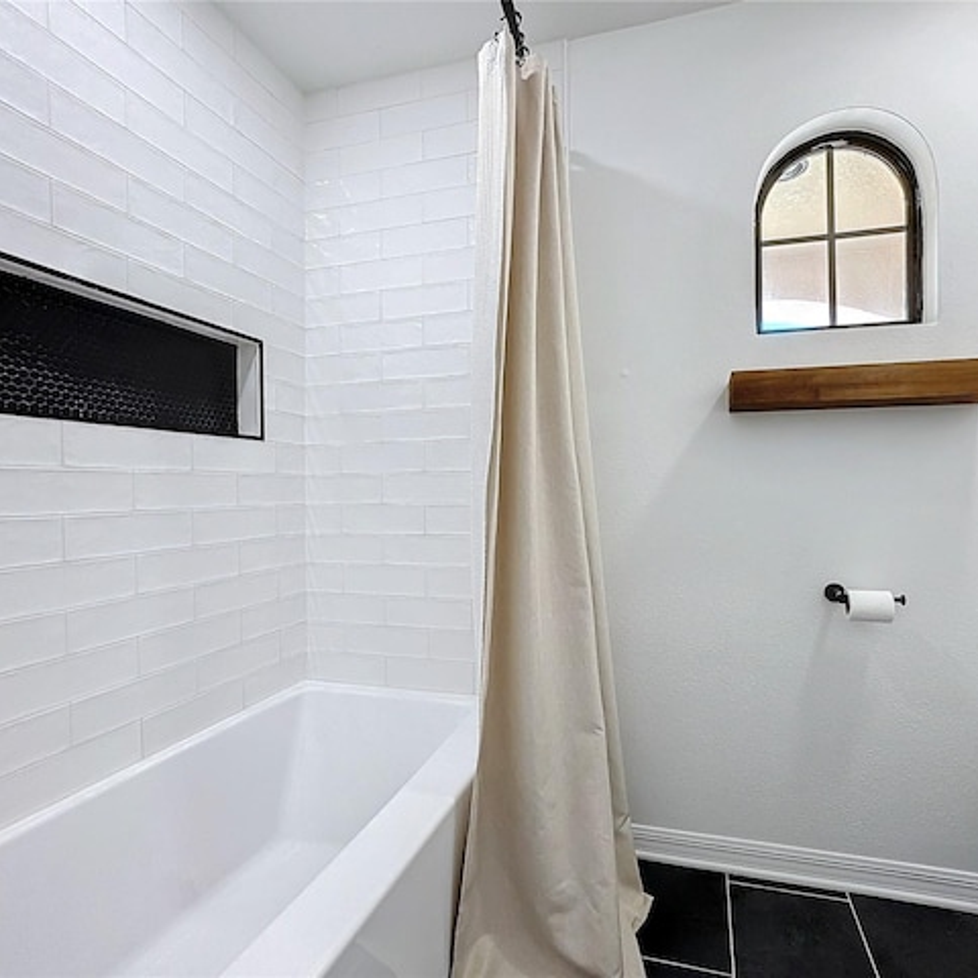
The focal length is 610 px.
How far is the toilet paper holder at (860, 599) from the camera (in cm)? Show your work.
Edge pixels: (823, 593), (906, 605)
Physical size ~ 22.0 cm
Size in the image = sqrt((906 - 823)**2 + (605 - 593)**2) = 84 px
Distance = focal length * physical size / size in the image = 610 * 22.0 / 84 = 159.8 cm
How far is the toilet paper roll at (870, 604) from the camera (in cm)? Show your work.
Edge pixels: (847, 603), (900, 605)
Physical size ~ 13.3 cm
Size in the image = sqrt((900 - 847)**2 + (605 - 603)**2) = 53 px
Distance = focal length * physical size / size in the image = 610 * 13.3 / 53 = 153.1 cm
